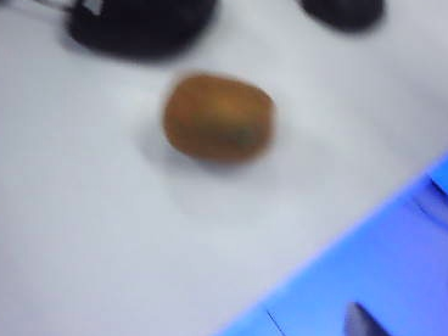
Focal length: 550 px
**After a left-right flip of the picture, where would the kiwi sit relative to the upside-down mouse: right or left?**
left

**If this image loads line by line from the top down, which of the kiwi or the upside-down mouse appears on screen first?**
the upside-down mouse

**In this photo, which way should my eyes move to go from the upside-down mouse to the kiwi, left or right?**
right

